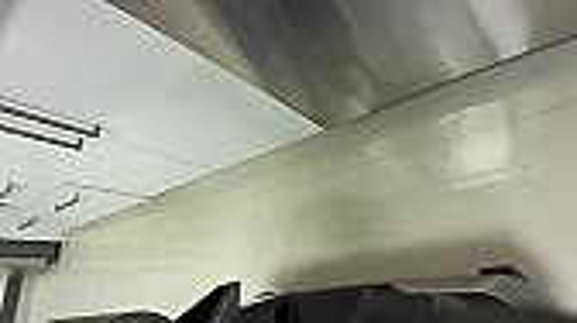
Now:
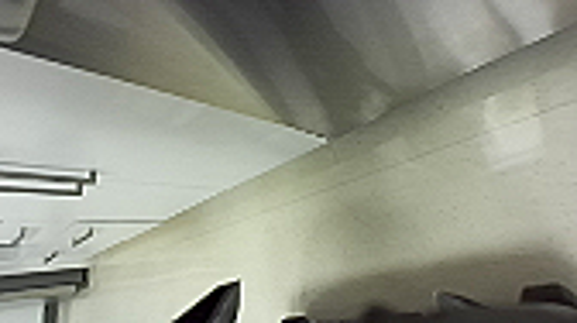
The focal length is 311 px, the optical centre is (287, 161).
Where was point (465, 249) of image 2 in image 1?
[434, 237]
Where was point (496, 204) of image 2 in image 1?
[465, 199]
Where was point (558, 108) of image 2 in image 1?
[526, 119]
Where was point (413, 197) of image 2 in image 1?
[393, 189]
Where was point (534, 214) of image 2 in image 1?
[497, 209]
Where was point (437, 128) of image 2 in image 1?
[422, 129]
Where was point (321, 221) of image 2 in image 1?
[305, 206]
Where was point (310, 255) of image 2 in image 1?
[291, 238]
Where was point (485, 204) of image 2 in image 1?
[456, 198]
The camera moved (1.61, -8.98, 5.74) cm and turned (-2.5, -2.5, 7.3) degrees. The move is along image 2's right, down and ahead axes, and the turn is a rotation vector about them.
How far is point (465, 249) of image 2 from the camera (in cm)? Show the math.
In image 1: (434, 237)
Lens distortion: small
Corrected for the turn = (434, 237) rotated by (2.5, 2.5, -7.3) degrees = (457, 204)
Disparity in y = 204 - 249 = -45 px
Pixels from centre = 204 - 161 = 43 px
Depth = (focal length * move down - pixels from centre * move ahead) / disparity = (311 * (-8.98) - 43 * 5.74) / (-45) = (-2792.78 - 246.82) / (-45) = -3039.6 / (-45) = 67.5 cm
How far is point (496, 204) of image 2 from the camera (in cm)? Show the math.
In image 1: (465, 199)
Lens distortion: small
Corrected for the turn = (465, 199) rotated by (2.5, 2.5, -7.3) degrees = (486, 162)
Disparity in y = 162 - 204 = -42 px
Pixels from centre = 162 - 161 = 1 px
Depth = (focal length * move down - pixels from centre * move ahead) / disparity = (311 * (-8.98) - 1 * 5.74) / (-42) = (-2792.78 - 5.74) / (-42) = -2798.52 / (-42) = 66.6 cm
